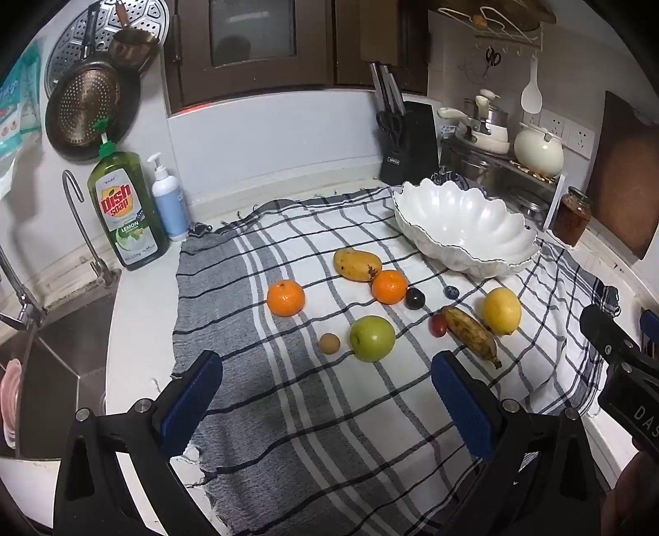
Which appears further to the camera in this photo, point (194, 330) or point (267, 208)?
point (267, 208)

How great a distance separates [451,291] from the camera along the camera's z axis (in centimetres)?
32.2

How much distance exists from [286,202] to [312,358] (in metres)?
0.368

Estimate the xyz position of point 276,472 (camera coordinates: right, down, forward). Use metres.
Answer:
(-0.045, 0.172, 0.177)

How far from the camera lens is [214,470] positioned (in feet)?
0.561

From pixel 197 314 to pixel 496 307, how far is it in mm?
390

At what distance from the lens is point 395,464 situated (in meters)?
0.180

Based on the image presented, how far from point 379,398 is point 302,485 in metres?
0.115

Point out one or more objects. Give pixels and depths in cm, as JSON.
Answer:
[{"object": "pump bottle", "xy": [169, 202], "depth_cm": 40.1}, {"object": "mango", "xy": [356, 264], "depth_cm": 33.7}, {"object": "blueberry", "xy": [451, 292], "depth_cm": 32.2}, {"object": "red grape tomato", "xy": [438, 325], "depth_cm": 28.0}, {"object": "spotted banana", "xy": [472, 335], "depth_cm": 25.5}, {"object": "dark plum", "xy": [415, 298], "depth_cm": 30.7}]

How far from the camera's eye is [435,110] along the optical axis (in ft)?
2.003

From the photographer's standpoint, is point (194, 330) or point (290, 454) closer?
point (290, 454)

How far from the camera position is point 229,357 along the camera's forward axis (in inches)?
10.57

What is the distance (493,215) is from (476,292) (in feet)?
0.757

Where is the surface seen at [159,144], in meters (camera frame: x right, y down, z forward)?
(-0.339, -0.275, 0.378)

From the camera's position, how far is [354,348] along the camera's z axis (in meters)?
0.254

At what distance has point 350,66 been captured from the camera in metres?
0.493

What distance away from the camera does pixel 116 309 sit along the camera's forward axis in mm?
324

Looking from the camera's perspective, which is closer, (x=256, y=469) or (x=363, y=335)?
(x=256, y=469)
